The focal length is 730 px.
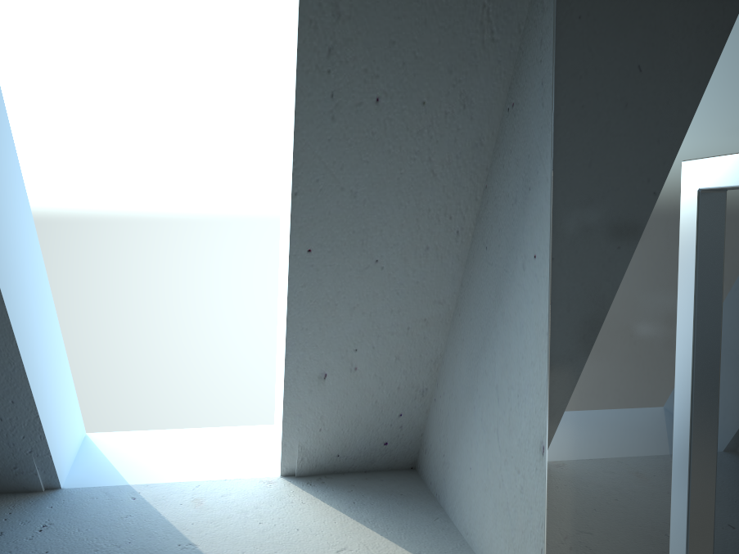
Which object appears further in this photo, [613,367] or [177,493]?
[177,493]

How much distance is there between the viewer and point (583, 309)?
3.92 feet

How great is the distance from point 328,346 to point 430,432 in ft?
1.53

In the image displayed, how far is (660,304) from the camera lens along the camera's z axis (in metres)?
0.98

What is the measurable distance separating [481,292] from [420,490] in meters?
0.78

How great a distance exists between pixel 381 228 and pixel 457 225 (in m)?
0.18

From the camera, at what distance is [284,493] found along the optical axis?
2149mm

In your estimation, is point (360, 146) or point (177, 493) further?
point (177, 493)

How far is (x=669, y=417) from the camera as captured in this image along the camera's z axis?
37.9 inches

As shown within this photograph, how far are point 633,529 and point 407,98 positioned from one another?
0.90 m

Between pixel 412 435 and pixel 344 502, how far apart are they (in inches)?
12.1

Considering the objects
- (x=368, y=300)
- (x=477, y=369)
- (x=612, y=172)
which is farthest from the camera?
(x=368, y=300)

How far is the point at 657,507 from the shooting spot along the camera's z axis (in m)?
0.99

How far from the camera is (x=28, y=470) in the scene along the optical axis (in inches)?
82.4

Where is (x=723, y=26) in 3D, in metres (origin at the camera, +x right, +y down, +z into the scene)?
(0.41, -0.29, 0.84)

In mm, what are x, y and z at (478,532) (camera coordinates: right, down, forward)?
(260, 611, 1743)

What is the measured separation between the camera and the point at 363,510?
6.66ft

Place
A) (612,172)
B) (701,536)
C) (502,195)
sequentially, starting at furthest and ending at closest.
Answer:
(502,195)
(612,172)
(701,536)

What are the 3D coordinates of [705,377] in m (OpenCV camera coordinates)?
(0.32, 0.10, 0.70)

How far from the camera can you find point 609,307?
1112 millimetres

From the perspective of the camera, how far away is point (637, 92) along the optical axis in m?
1.03

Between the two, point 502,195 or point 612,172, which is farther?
point 502,195

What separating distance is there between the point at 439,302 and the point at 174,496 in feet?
3.23
